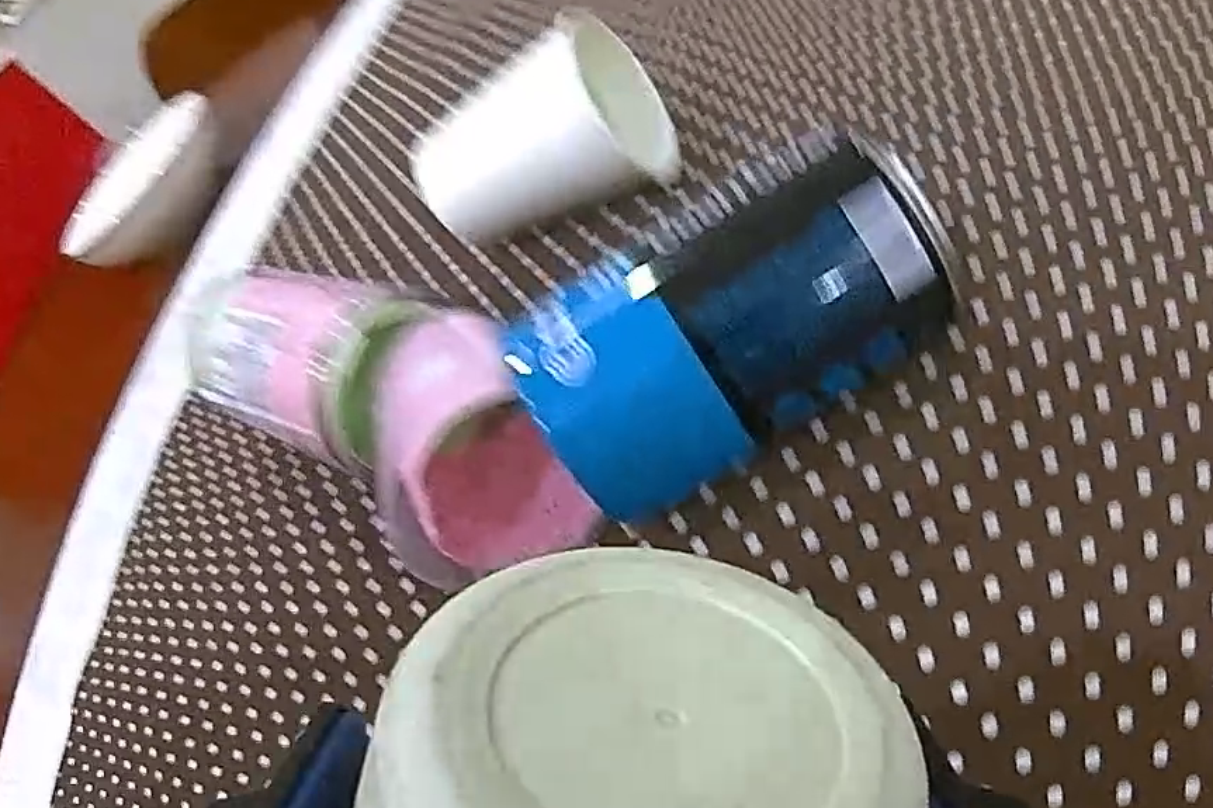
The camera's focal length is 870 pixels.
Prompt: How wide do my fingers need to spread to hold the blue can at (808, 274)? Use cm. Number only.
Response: 6.0

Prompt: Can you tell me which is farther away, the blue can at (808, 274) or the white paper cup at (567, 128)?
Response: white paper cup

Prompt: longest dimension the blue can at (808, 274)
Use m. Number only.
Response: 0.107

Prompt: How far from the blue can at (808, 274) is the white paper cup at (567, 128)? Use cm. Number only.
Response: 13.3

